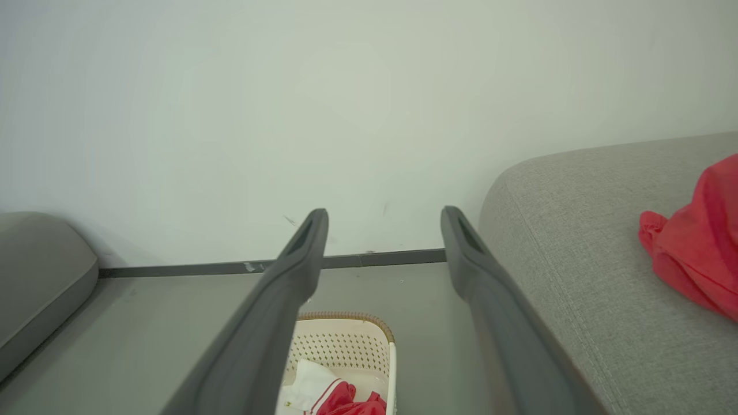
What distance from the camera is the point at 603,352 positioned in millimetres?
208

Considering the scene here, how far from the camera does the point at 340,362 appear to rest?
1.815 feet

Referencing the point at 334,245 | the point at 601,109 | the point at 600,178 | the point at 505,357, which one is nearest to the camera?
the point at 505,357

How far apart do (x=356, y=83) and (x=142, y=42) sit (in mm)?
444

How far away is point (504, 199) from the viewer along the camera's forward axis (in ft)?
1.364

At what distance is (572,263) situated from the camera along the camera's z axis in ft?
0.886

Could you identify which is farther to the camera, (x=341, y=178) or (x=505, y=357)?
(x=341, y=178)

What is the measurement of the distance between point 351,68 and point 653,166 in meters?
0.463

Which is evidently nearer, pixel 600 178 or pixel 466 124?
pixel 600 178

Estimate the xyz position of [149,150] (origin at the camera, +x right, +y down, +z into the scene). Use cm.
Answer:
(-55.2, -14.0, 70.7)

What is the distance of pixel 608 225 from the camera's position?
10.98 inches

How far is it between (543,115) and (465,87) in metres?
0.151

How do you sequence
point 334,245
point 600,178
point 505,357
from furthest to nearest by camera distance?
point 334,245 > point 600,178 > point 505,357

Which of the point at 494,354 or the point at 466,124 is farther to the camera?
the point at 466,124

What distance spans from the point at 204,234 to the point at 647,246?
94.6 centimetres

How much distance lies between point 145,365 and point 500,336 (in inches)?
35.98

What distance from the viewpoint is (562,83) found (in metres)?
0.478

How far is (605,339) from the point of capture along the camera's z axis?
21.2cm

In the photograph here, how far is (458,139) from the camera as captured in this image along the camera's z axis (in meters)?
0.566

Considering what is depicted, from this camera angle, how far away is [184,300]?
85.1 centimetres

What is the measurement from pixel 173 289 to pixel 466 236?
1.069m

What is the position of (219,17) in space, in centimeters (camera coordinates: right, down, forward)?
(-27.4, -34.5, 51.2)

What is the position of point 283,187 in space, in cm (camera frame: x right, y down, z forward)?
(-21.0, -4.6, 70.3)
